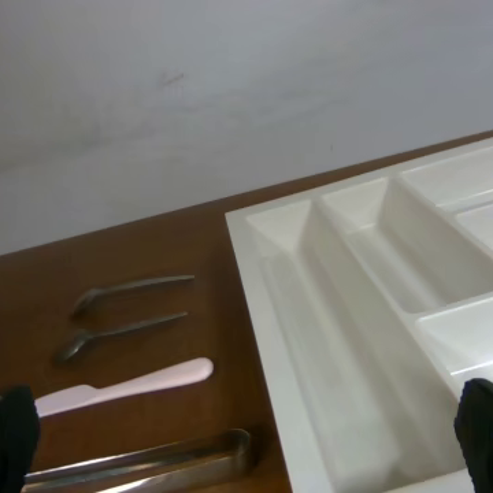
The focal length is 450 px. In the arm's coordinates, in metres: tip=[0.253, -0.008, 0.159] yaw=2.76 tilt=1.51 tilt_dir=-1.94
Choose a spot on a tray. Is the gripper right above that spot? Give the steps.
Tray: at (485, 260)
Going straight down, the gripper lands: below the image
Error right in the image ≈ 0.140 m
Error up in the image ≈ 0.197 m
Image right, in the arm's axes = (cos(yaw), sin(yaw)) = (cos(2.76), sin(2.76)) = (-0.928, 0.372)
Image up, in the arm's axes = (-sin(yaw), cos(yaw)) = (-0.372, -0.928)
Move = error right · image right + error up · image up = 0.140 · (-0.928, 0.372) + 0.197 · (-0.372, -0.928) = (-0.203, -0.131) m
New position = tip + move = (0.253, -0.008) + (-0.203, -0.131) = (0.050, -0.139) m
Distance to move = √((-0.203)² + (-0.131)²) = 0.242 m
Lined up (within 0.02 m)? 0.242 ≥ 0.02, so no
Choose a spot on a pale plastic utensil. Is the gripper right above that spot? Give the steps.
Pale plastic utensil: at (189, 371)
Going straight down, the gripper lands: below the image
Error right in the image ≈ -0.087 m
Error up in the image ≈ 0.184 m
Image right, in the arm's axes = (cos(yaw), sin(yaw)) = (cos(2.76), sin(2.76)) = (-0.928, 0.372)
Image up, in the arm's axes = (-sin(yaw), cos(yaw)) = (-0.372, -0.928)
Move = error right · image right + error up · image up = -0.087 · (-0.928, 0.372) + 0.184 · (-0.372, -0.928) = (0.012, -0.203) m
New position = tip + move = (0.253, -0.008) + (0.012, -0.203) = (0.265, -0.211) m
Distance to move = √(0.012² + (-0.203)²) = 0.203 m
Lined up (within 0.02 m)? 0.203 ≥ 0.02, so no
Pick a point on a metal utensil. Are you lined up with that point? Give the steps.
Metal utensil: at (201, 463)
Going straight down, the gripper lands: below the image
Error right in the image ≈ -0.068 m
Error up in the image ≈ 0.103 m
Image right, in the arm's axes = (cos(yaw), sin(yaw)) = (cos(2.76), sin(2.76)) = (-0.928, 0.372)
Image up, in the arm's axes = (-sin(yaw), cos(yaw)) = (-0.372, -0.928)
Move = error right · image right + error up · image up = -0.068 · (-0.928, 0.372) + 0.103 · (-0.372, -0.928) = (0.025, -0.121) m
New position = tip + move = (0.253, -0.008) + (0.025, -0.121) = (0.278, -0.129) m
Distance to move = √(0.025² + (-0.121)²) = 0.124 m
Lined up (within 0.02 m)? 0.124 ≥ 0.02, so no
